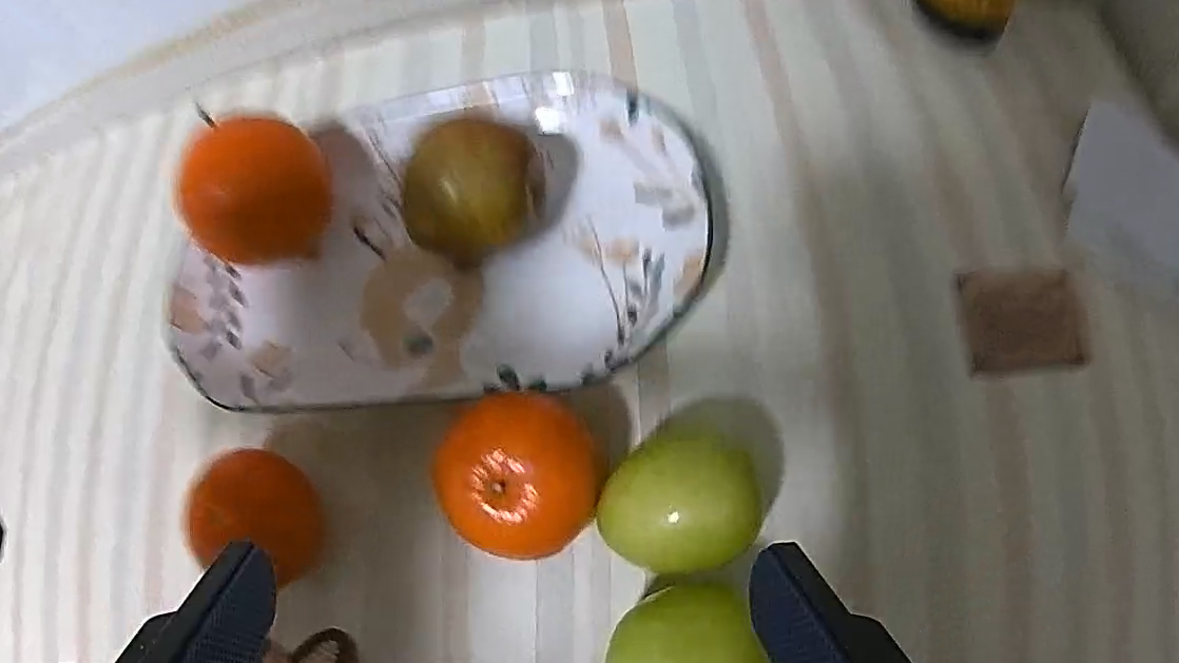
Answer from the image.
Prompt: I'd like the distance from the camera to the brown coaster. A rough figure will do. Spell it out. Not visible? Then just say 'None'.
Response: two hundred forty millimetres

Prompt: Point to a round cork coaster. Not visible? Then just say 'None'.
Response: None

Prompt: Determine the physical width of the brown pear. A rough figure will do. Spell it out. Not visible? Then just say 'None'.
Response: sixty-one millimetres

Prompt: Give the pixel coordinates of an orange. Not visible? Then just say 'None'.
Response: x=257, y=186

